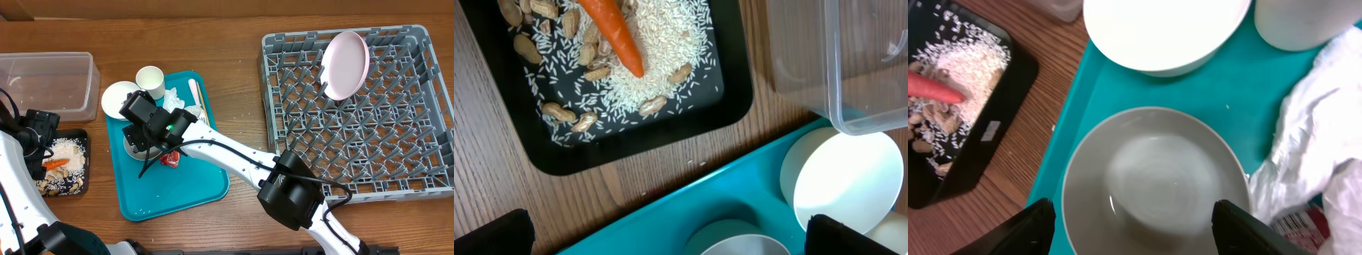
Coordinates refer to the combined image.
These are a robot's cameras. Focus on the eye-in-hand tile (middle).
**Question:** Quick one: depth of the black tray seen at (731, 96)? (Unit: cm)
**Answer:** 26.7

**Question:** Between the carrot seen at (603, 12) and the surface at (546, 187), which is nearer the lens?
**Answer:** carrot seen at (603, 12)

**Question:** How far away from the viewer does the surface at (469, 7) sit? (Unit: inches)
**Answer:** 7.2

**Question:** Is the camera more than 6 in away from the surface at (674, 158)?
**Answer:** Yes

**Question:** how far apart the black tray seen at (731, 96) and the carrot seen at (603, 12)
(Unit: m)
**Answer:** 0.132

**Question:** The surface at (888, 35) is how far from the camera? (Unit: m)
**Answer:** 0.301

